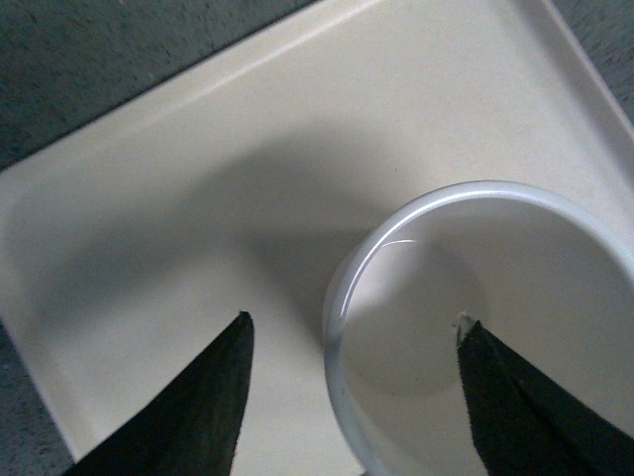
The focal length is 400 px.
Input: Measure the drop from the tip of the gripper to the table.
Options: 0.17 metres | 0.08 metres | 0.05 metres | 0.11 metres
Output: 0.08 metres
